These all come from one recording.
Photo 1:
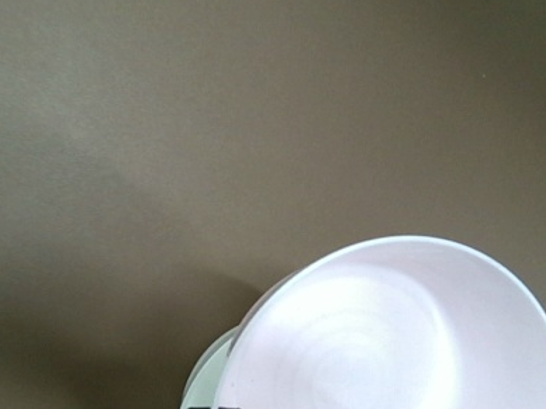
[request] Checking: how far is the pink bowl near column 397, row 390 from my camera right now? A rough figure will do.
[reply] 0.20 metres.
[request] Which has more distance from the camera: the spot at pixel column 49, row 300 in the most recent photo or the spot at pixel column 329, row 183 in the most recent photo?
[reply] The spot at pixel column 329, row 183 in the most recent photo.
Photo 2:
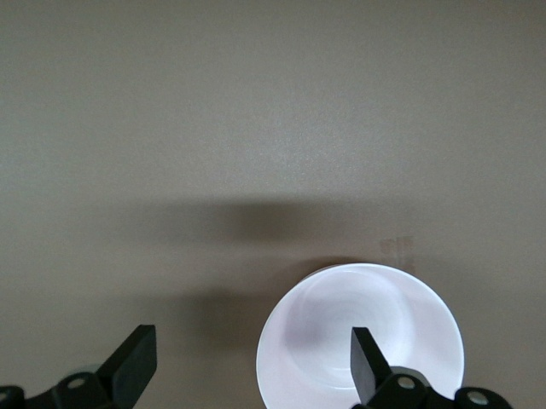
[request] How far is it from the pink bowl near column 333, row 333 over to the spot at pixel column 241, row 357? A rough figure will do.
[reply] 0.07 metres.
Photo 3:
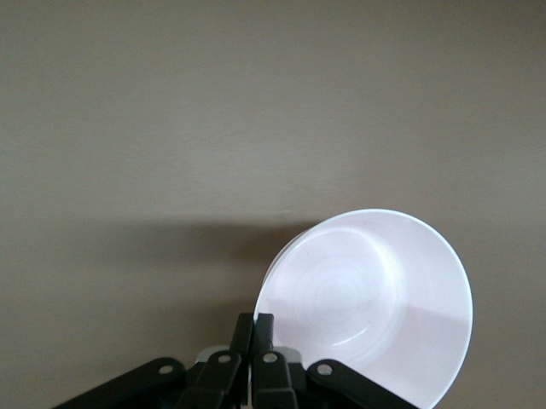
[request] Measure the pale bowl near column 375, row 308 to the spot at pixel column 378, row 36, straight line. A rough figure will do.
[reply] 0.20 metres.
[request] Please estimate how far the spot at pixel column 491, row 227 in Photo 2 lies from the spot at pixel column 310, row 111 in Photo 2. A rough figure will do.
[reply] 0.15 metres.
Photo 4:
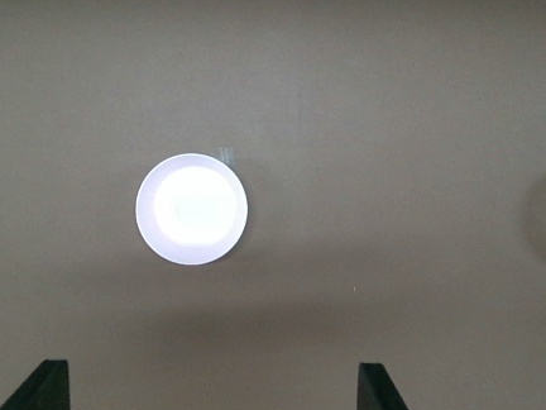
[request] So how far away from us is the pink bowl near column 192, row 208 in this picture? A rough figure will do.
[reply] 0.56 metres.
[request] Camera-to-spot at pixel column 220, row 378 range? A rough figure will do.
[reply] 0.58 metres.
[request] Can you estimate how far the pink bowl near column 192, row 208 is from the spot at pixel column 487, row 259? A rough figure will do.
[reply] 0.35 metres.
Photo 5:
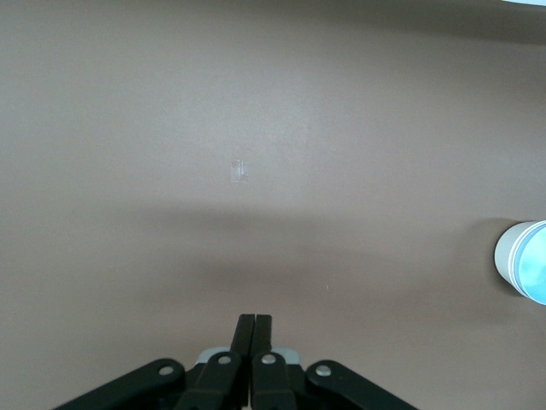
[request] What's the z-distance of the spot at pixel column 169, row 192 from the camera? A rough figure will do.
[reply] 0.46 metres.
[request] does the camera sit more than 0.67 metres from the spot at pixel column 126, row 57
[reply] No.
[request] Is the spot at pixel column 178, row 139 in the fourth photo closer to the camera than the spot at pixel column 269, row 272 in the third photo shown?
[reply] No.
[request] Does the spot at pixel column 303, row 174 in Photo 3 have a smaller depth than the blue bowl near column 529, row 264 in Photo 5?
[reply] Yes.
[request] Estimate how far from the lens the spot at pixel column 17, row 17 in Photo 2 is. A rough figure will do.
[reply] 0.22 metres.
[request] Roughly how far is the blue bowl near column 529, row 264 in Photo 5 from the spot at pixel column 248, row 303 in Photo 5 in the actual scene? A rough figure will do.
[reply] 0.40 metres.
